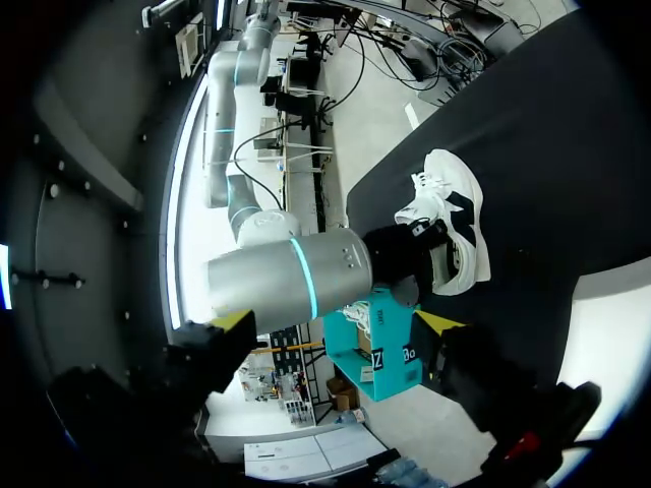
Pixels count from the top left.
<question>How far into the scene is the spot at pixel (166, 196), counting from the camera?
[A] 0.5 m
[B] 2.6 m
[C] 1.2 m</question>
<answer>B</answer>
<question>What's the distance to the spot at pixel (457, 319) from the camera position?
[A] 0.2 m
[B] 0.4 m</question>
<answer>B</answer>
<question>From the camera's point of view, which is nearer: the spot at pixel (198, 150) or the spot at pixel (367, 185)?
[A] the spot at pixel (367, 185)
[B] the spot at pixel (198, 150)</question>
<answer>A</answer>
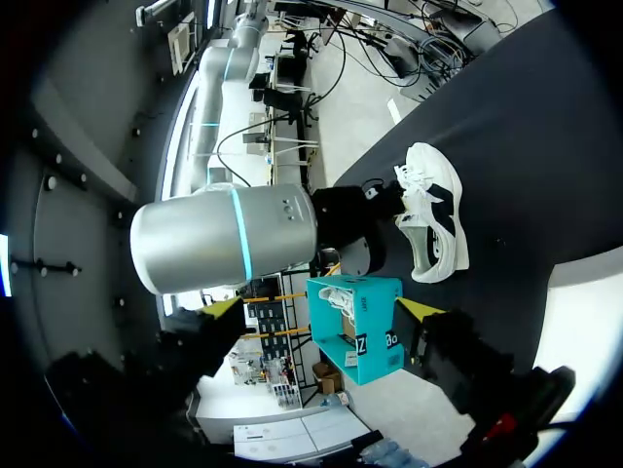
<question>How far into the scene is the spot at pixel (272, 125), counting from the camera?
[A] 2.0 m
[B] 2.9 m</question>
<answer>B</answer>
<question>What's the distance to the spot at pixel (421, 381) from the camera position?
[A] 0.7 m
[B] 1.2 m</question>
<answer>B</answer>
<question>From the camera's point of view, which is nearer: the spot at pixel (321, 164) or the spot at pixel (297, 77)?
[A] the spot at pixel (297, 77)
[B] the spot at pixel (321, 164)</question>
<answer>B</answer>
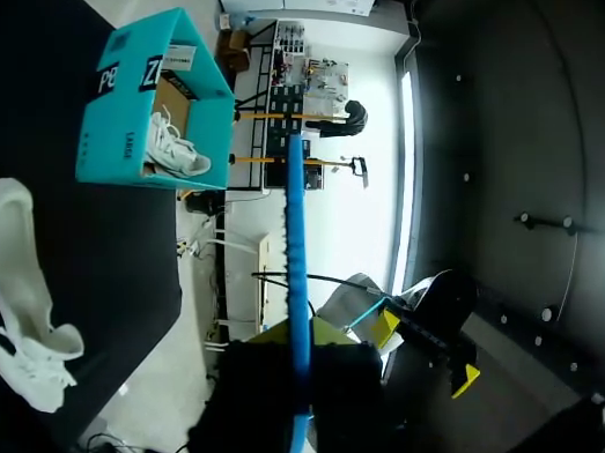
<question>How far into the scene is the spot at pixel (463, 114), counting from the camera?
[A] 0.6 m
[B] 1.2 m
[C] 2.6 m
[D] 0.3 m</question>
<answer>C</answer>
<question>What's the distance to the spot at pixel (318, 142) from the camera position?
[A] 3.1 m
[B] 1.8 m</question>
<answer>A</answer>
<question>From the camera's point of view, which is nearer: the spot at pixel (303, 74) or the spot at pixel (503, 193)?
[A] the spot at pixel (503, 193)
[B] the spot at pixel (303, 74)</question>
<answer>A</answer>
